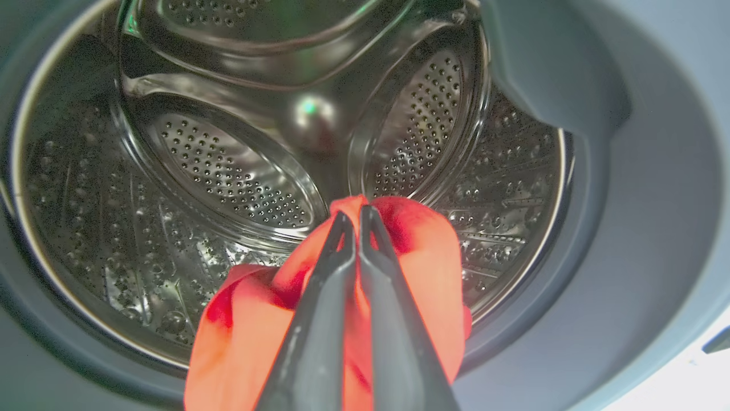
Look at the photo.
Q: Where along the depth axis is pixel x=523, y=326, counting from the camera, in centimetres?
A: 21.0 centimetres
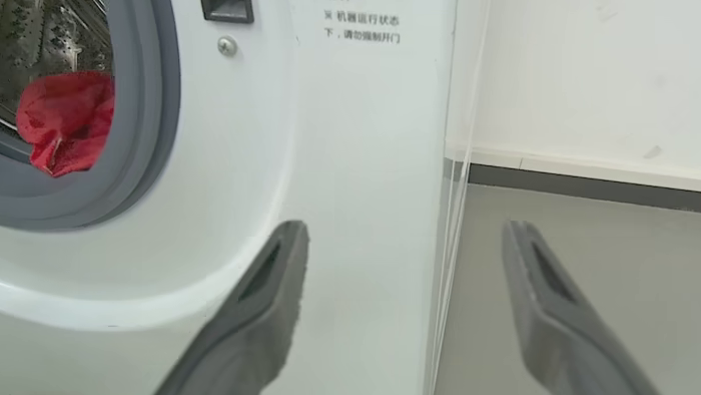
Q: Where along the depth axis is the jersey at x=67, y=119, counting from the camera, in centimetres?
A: 42.0 centimetres
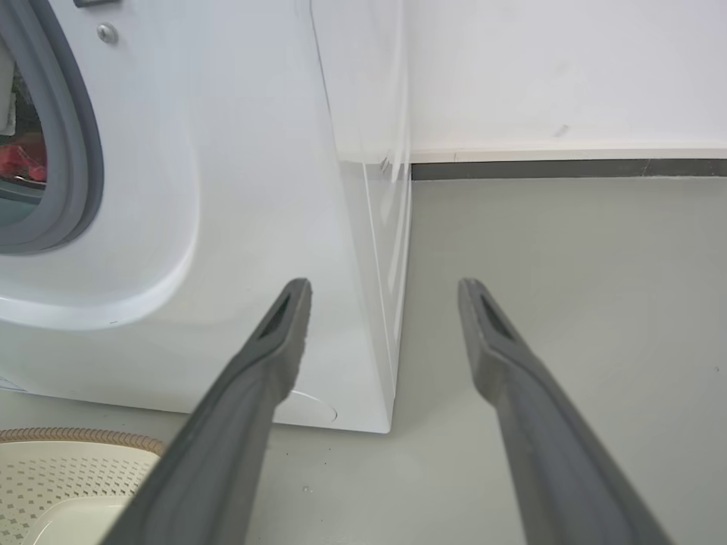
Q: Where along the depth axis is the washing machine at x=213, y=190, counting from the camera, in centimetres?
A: 20.5 centimetres
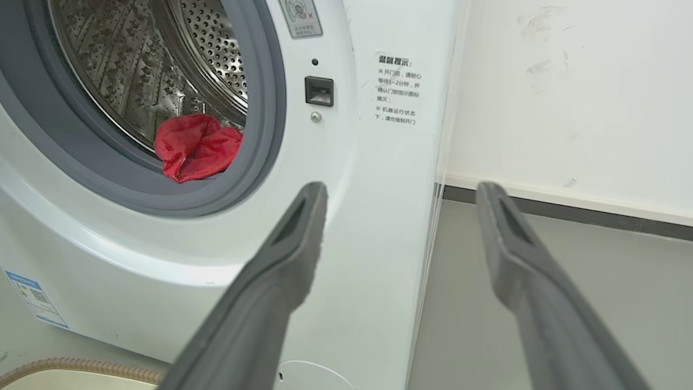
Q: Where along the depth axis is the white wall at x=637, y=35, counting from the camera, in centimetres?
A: 63.5 centimetres
